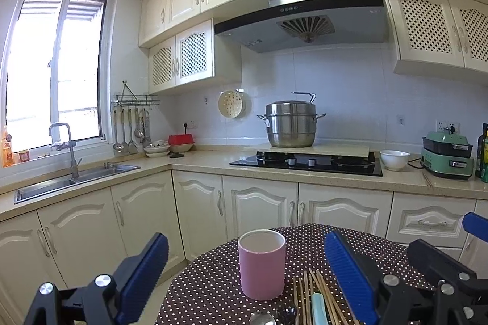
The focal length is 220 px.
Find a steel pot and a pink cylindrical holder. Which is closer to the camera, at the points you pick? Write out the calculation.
Steel pot: at (291, 124), depth ≈ 105.3 cm
Pink cylindrical holder: at (262, 264), depth ≈ 33.4 cm
Depths: 33.4 < 105.3
Closer: pink cylindrical holder
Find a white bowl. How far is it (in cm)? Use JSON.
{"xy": [394, 159], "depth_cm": 79.3}
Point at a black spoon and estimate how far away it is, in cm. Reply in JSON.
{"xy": [288, 316], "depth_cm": 29.4}
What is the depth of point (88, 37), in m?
1.160
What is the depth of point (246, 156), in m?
1.350
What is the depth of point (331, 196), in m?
0.826
